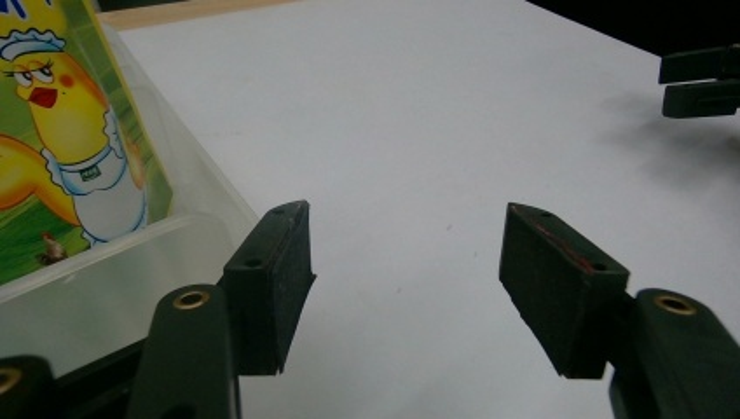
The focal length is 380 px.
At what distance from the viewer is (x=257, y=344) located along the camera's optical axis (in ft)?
0.248

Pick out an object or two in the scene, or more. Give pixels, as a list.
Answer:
- clear plastic tray (187, 187)

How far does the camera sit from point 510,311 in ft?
0.799

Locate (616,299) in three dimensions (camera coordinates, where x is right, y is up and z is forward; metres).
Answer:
(0.047, -0.017, 0.071)

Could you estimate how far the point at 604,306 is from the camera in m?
0.072

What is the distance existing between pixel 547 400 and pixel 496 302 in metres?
0.062

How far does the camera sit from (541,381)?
0.214 metres

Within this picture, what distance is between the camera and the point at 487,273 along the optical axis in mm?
263

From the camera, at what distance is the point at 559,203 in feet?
1.019

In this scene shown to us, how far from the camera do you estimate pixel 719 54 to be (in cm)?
32.1

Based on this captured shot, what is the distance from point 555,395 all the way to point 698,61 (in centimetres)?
32.1

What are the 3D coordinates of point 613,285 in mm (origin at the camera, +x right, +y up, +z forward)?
(46, -14, 71)

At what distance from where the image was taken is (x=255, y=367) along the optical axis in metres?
0.077
